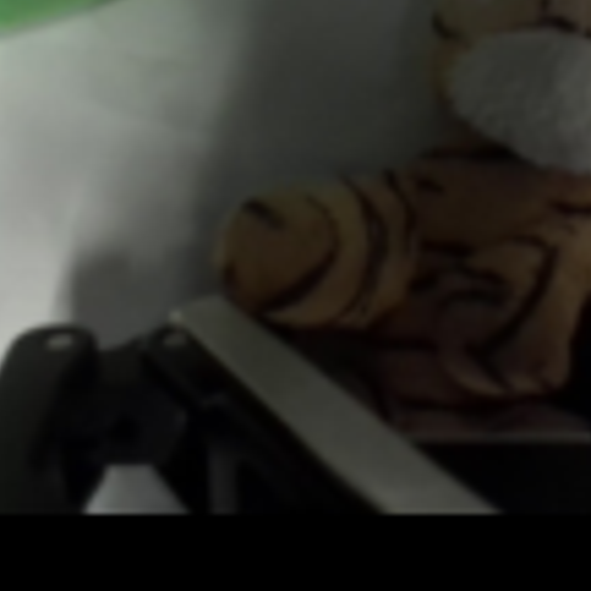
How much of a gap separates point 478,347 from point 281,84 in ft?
0.226

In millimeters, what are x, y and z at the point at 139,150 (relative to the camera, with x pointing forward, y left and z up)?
(138, 34, 31)

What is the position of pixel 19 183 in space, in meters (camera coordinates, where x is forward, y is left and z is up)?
(0.135, 0.058, 0.023)

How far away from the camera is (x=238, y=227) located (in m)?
0.115

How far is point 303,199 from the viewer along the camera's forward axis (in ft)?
0.375

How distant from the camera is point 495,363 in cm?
11.5

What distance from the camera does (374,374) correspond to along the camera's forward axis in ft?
0.405

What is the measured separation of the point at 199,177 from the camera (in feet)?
0.465

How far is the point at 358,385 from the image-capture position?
0.125 metres

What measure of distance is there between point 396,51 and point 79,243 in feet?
0.269

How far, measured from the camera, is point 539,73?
4.07 inches

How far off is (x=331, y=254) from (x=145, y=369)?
0.117 ft

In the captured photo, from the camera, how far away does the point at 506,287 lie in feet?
0.373

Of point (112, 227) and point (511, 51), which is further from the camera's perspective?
point (112, 227)

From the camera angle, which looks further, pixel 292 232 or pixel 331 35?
pixel 331 35

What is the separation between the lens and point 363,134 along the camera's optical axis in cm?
14.7

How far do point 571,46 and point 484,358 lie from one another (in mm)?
53

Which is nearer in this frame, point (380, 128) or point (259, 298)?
point (259, 298)

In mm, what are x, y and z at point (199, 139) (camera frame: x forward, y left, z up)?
(140, 21, 34)

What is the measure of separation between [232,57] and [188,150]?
0.023m
